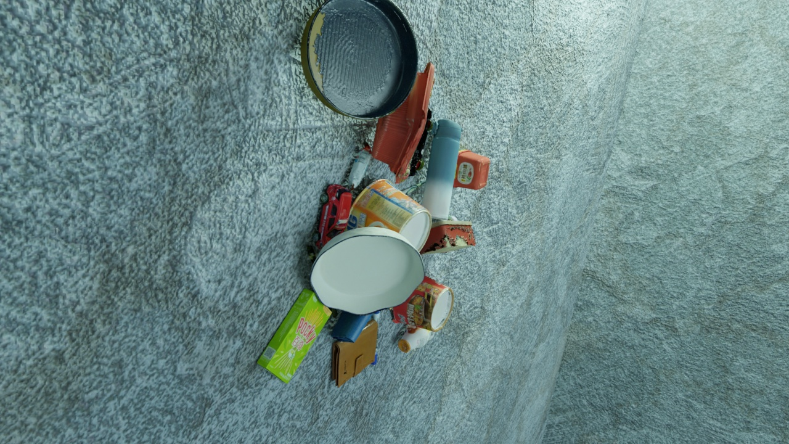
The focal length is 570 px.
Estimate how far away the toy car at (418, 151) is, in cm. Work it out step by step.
Edge pixels: (430, 108), (405, 177)
Actual span ≈ 15.0 cm
Apparent span = √((430 − 405)² + (177 − 108)²) = 73 px
Distance = focal length × actual span / apparent span = 570 × 15.0 / 73 = 117.1 cm
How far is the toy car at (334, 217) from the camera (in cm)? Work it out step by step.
Edge pixels: (329, 184), (320, 249)
Actual span ≈ 11.6 cm
Apparent span = √((329 − 320)² + (249 − 184)²) = 66 px
Distance = focal length × actual span / apparent span = 570 × 11.6 / 66 = 100.2 cm
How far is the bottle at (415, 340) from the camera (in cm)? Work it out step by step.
Edge pixels: (398, 346), (433, 332)
Actual span ≈ 9.5 cm
Apparent span = √((433 − 398)² + (346 − 332)²) = 38 px
Distance = focal length × actual span / apparent span = 570 × 9.5 / 38 = 142.5 cm
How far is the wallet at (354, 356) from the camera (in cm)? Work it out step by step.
Edge pixels: (374, 319), (337, 386)
Actual span ≈ 16.5 cm
Apparent span = √((374 − 337)² + (386 − 319)²) = 77 px
Distance = focal length × actual span / apparent span = 570 × 16.5 / 77 = 122.1 cm
